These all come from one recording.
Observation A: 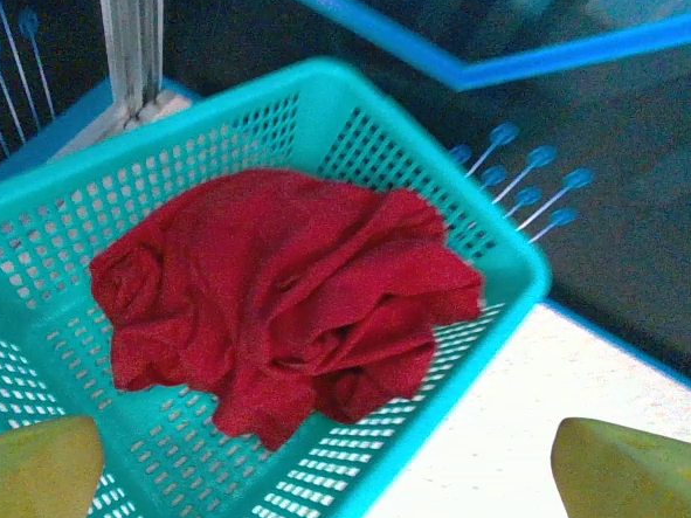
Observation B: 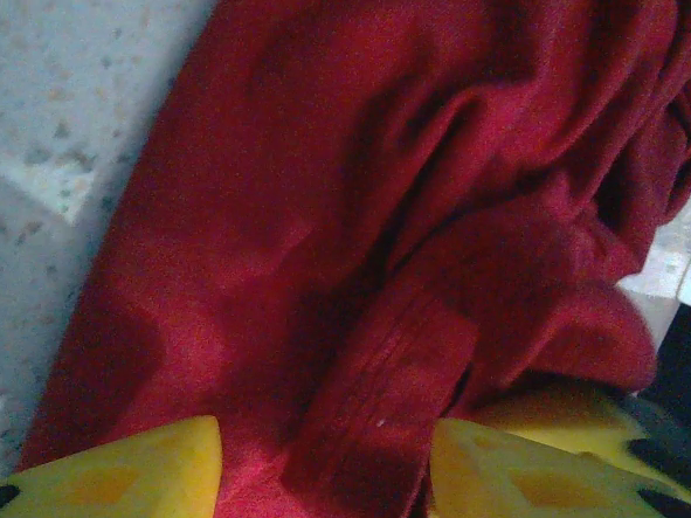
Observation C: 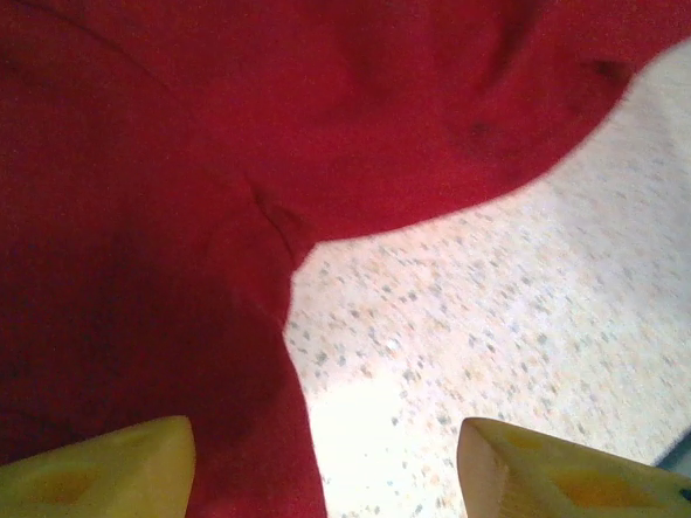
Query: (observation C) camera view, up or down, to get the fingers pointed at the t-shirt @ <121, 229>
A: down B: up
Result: B
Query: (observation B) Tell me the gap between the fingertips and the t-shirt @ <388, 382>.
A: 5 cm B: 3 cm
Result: B
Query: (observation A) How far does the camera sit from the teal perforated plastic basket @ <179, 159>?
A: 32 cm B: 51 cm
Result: A
